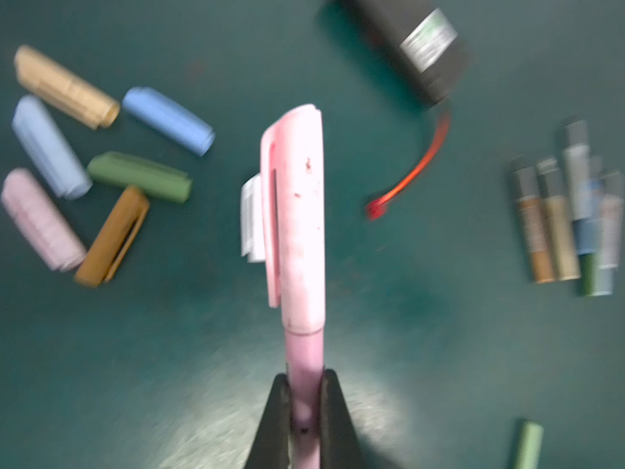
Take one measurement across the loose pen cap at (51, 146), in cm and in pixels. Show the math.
Real size ≈ 2.4 cm
Opposite edges: (31, 159), (65, 138)
Size in pixels = √((65 − 31)² + (159 − 138)²) = 40 px
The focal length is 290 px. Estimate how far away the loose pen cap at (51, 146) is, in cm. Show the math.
Depth = focal length × real size ÷ size in pixels = 290 × 2.4 ÷ 40 = 17.4 cm
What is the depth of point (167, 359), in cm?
18.0
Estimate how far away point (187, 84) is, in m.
0.212
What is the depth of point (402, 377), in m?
0.229
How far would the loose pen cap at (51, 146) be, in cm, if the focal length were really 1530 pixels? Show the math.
Depth = focal length × real size ÷ size in pixels = 1530 × 2.4 ÷ 40 = 91.8 cm
